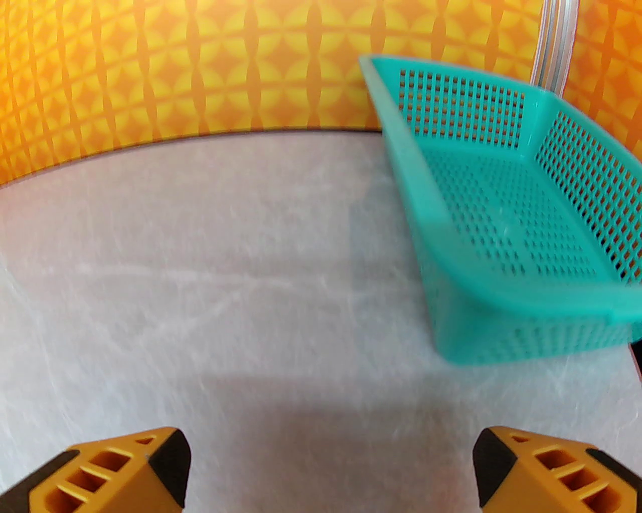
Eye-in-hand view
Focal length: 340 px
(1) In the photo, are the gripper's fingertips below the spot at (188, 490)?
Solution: No.
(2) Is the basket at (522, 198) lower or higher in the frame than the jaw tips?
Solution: Higher.
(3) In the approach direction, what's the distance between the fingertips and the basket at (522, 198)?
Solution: Approx. 25.2 centimeters.
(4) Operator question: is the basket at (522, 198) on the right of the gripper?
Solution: Yes.
